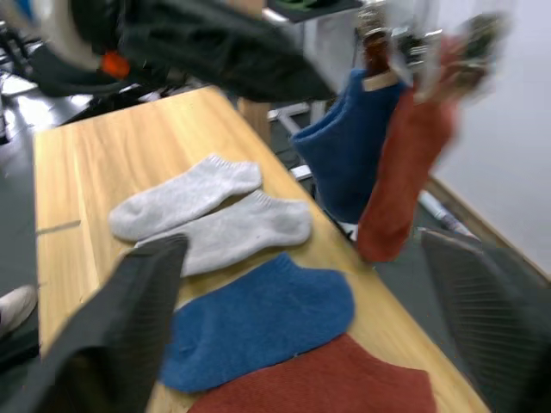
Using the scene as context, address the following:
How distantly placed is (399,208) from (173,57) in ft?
0.661

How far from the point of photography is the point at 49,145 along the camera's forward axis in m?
0.495

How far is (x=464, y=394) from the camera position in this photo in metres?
0.256

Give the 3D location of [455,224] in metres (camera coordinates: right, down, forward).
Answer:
(0.623, 0.062, 1.167)

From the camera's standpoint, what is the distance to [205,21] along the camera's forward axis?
11.7cm

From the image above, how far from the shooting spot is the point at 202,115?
0.543m

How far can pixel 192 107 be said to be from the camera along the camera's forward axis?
0.563 metres

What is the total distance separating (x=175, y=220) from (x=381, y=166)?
23.0 cm

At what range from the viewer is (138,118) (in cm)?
54.4

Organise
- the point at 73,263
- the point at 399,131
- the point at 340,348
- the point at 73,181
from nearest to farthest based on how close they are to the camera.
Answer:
the point at 399,131
the point at 340,348
the point at 73,263
the point at 73,181

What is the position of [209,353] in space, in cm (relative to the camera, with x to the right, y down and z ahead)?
(-5.3, 11.7, 27.0)

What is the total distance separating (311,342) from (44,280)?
0.873ft

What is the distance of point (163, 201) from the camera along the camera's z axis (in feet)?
1.282

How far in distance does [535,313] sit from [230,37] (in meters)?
0.116

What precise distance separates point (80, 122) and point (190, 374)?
18.10 inches

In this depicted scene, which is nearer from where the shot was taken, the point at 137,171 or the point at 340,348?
the point at 340,348

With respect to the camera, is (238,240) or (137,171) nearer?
(238,240)

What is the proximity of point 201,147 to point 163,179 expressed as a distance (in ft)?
0.257

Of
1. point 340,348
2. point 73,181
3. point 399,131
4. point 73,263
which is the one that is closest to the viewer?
point 399,131

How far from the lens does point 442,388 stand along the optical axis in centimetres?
25.9

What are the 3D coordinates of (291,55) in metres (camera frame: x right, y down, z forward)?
(0.005, -0.054, 0.120)

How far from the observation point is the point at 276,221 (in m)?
0.363

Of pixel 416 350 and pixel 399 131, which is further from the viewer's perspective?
pixel 416 350
